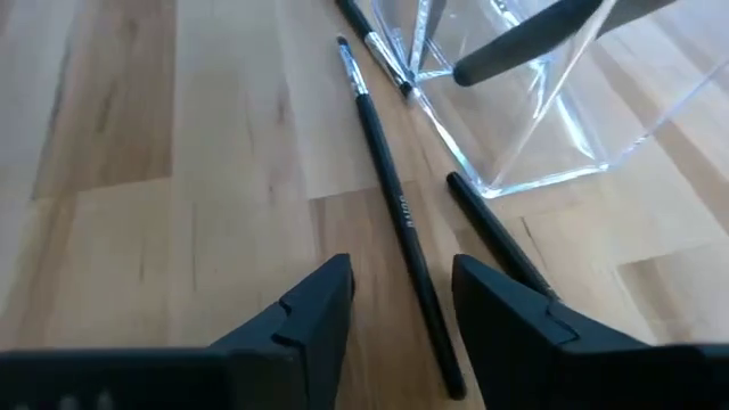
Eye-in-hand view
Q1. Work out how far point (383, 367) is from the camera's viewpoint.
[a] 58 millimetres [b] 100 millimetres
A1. [b]

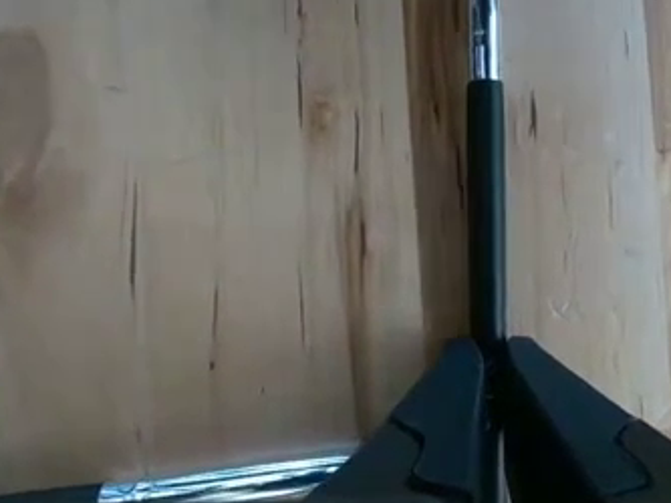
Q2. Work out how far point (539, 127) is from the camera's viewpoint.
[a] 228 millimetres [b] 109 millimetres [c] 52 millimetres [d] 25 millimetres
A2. [b]

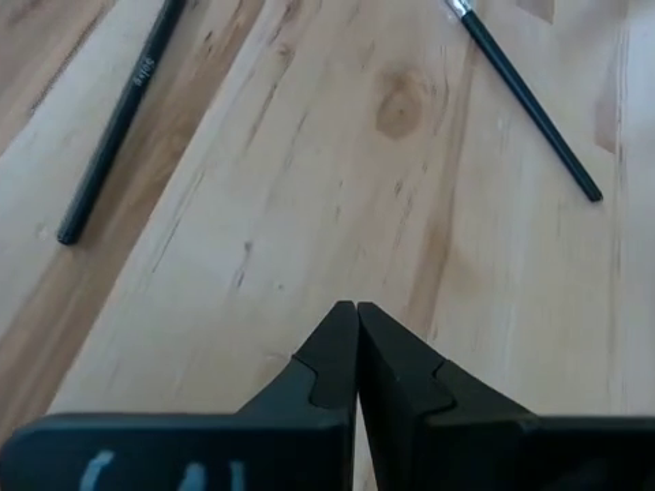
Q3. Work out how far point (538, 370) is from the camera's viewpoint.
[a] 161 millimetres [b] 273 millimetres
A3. [a]

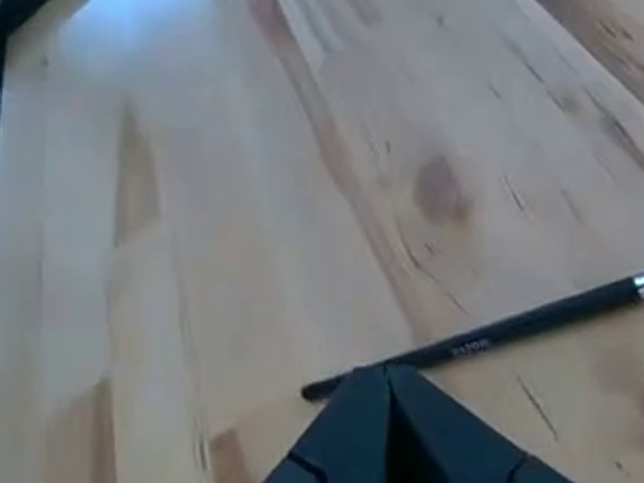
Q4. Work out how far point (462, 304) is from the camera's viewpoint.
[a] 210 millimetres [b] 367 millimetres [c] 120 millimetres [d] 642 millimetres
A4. [a]

